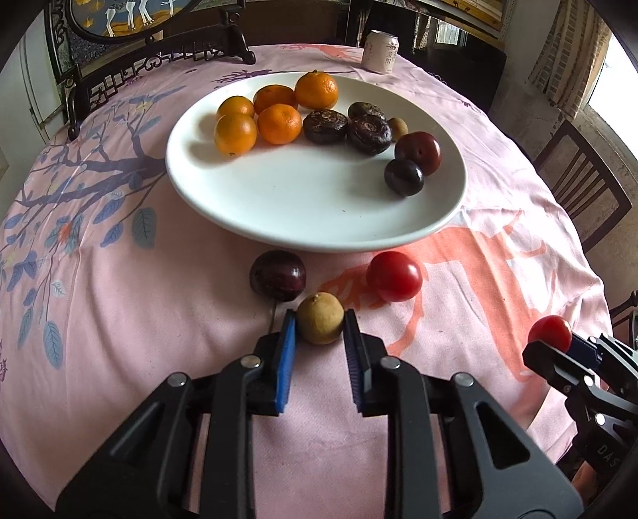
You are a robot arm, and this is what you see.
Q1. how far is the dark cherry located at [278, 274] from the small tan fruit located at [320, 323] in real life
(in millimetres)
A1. Looks like 32 millimetres.

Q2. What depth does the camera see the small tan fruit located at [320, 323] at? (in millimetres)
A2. Estimated at 111 millimetres.

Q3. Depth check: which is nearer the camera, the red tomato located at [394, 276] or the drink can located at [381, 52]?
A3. The closer one is the red tomato.

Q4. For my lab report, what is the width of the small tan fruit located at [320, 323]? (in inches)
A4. Approximately 0.9 inches.

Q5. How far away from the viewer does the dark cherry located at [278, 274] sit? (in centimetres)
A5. Around 12.0 centimetres.

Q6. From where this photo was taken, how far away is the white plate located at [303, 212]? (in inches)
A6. Maybe 6.4 inches.

